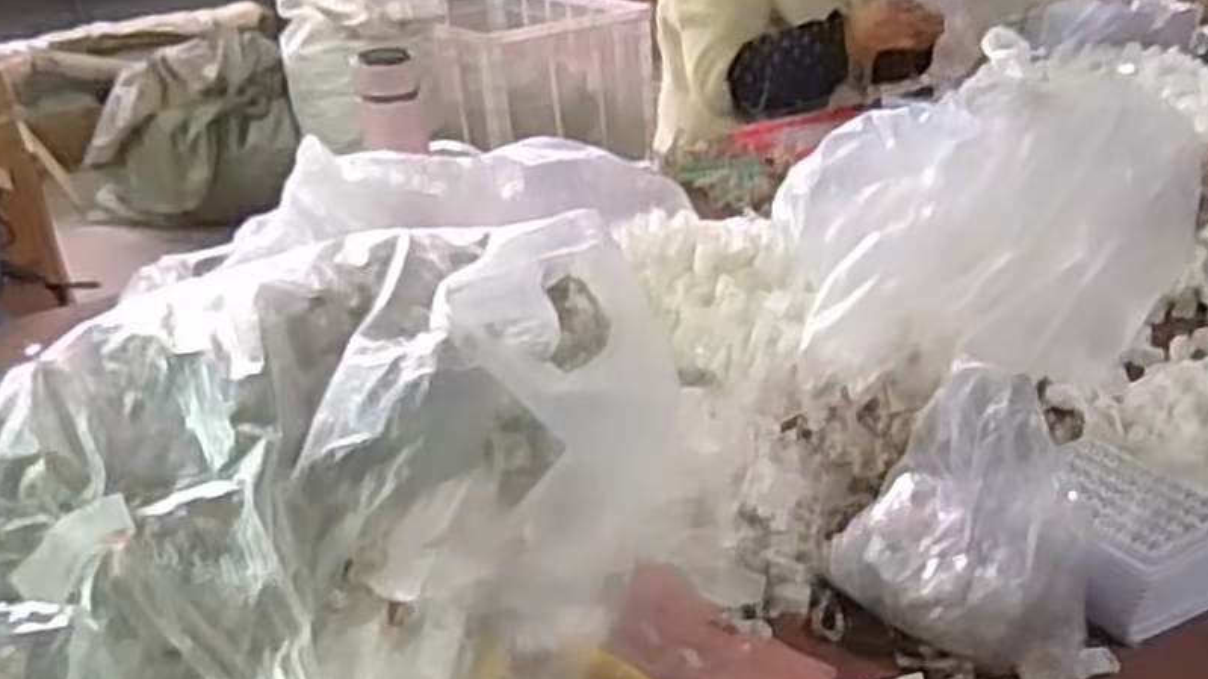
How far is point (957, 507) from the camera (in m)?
0.627
